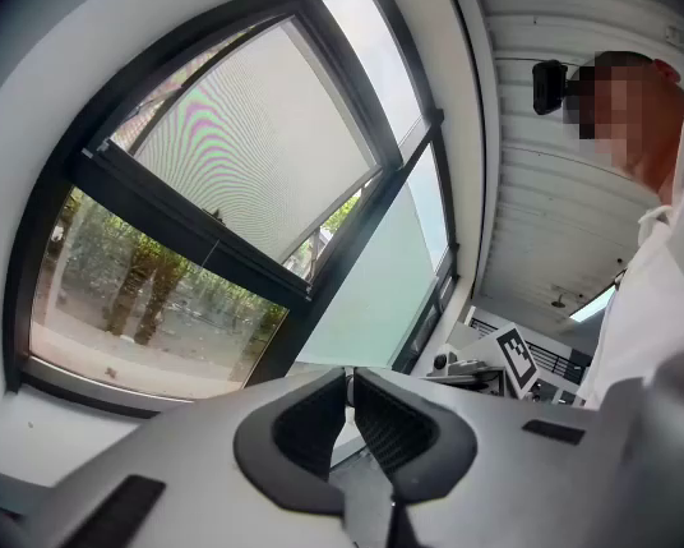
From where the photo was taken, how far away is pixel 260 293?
62.3 cm

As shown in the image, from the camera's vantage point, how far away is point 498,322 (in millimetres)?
3465

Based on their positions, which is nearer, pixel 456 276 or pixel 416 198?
pixel 416 198

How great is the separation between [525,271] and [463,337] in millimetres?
1366

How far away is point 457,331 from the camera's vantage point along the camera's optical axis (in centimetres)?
265.3

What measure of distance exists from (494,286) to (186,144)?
4291mm

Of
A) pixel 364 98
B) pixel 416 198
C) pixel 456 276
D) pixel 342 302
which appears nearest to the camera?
pixel 364 98

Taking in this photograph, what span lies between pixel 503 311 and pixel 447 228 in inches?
108.38

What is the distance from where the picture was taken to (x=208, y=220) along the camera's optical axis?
43.8cm

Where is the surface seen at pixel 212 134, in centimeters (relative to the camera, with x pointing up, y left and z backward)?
(50.3, 47.0, -53.3)

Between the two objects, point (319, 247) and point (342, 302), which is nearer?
point (319, 247)

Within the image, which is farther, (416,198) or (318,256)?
(416,198)

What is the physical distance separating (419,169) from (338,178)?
30.92 inches

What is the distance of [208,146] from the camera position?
549 mm

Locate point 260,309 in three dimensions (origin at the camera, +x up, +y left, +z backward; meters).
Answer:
(-0.170, 0.388, -0.875)

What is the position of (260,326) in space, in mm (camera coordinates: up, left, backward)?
(-252, 392, -875)

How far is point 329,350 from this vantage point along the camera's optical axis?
1.184m

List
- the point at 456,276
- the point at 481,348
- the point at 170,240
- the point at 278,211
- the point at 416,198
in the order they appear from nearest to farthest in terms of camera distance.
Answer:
the point at 481,348 < the point at 170,240 < the point at 278,211 < the point at 416,198 < the point at 456,276

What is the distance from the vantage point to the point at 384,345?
1.820 meters

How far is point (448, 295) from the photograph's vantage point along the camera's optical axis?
2.884 m

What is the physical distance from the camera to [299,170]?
0.784 m

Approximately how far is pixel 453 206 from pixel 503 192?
54.8cm

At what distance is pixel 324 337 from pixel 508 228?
7.886ft
